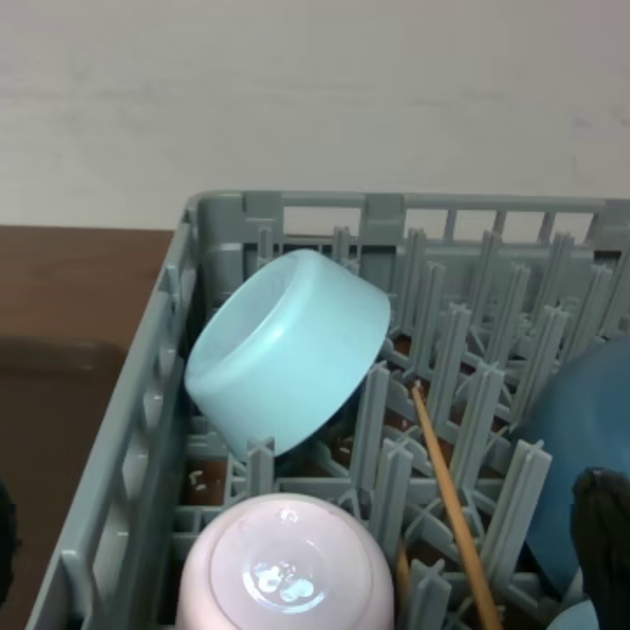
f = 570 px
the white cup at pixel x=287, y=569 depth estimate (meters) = 0.150
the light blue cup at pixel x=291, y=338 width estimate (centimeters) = 9.9
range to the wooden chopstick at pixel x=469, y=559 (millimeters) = 251
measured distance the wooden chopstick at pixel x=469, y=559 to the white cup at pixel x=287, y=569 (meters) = 0.137
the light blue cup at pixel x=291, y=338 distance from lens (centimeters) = 25.1
